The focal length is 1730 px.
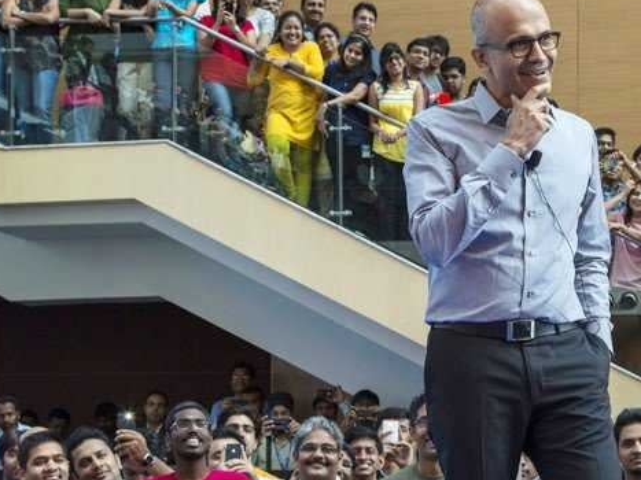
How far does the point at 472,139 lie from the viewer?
3.34 metres

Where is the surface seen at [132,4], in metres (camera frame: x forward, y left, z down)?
(11.74, 1.27, -1.59)

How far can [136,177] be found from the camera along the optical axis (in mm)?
11675

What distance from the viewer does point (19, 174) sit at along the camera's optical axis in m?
11.9

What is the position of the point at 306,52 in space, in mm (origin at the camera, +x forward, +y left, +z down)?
(11503, 91, -1242)

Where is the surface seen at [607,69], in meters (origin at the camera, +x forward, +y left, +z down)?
(14.55, -2.40, -1.43)

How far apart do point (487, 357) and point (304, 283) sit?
8.46m

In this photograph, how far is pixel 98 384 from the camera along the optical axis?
54.0 ft

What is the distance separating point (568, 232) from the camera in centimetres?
335

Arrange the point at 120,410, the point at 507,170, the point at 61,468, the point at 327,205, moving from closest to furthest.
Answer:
the point at 507,170
the point at 61,468
the point at 327,205
the point at 120,410

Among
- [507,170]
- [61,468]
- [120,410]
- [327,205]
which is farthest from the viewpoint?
[120,410]

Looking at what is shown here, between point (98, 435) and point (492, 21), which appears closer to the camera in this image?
point (492, 21)

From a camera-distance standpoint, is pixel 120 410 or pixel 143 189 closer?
pixel 143 189

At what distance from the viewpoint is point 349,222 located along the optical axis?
11266 mm

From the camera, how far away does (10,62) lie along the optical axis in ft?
37.5

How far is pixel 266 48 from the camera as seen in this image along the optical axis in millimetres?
11564

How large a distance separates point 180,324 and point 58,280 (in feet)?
11.2

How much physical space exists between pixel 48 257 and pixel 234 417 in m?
5.23

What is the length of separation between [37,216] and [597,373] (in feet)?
30.6

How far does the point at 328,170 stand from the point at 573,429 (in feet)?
26.1

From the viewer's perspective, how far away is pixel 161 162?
1160 centimetres

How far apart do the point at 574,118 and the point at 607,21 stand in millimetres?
11402

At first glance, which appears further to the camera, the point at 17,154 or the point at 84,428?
the point at 17,154
